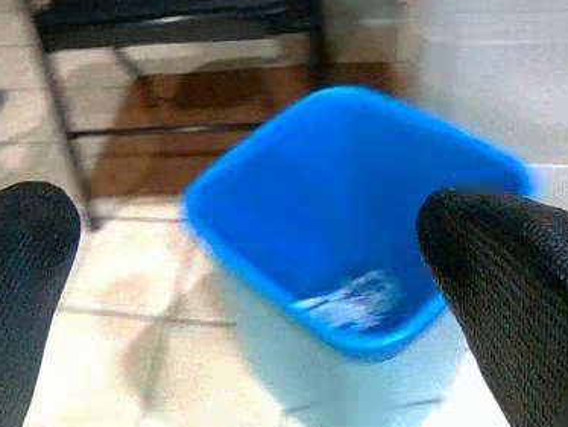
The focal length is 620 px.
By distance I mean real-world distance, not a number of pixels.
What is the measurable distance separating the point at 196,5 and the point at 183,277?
40.9 centimetres

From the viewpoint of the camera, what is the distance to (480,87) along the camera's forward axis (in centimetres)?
67.2

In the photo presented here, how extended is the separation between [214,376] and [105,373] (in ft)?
0.534

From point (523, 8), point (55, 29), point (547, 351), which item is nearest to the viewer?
point (547, 351)

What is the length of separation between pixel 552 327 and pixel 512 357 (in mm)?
10

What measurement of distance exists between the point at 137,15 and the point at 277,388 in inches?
20.61

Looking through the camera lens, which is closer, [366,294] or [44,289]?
[44,289]

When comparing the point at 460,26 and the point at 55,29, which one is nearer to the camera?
the point at 460,26

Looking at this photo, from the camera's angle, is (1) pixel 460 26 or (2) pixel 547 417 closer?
(2) pixel 547 417

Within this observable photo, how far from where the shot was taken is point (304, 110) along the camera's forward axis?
2.339 feet

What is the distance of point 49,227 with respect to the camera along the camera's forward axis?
0.283 ft

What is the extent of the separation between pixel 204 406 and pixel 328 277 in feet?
0.790

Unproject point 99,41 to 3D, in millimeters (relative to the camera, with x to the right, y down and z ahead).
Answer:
(-258, -240, 825)

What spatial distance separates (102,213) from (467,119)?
2.052 ft

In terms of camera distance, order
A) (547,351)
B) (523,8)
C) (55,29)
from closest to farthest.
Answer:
(547,351) → (523,8) → (55,29)

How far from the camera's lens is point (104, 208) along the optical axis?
1047 millimetres

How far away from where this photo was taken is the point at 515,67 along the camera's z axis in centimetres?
64.9

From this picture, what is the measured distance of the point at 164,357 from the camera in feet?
2.888

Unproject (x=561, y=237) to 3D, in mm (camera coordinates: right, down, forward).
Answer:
(33, 3, 79)

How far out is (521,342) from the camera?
0.081 meters

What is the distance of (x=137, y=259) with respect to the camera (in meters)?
0.983

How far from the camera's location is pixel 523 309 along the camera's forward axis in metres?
0.080

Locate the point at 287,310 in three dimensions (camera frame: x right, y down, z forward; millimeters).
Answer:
(2, 84, 549)
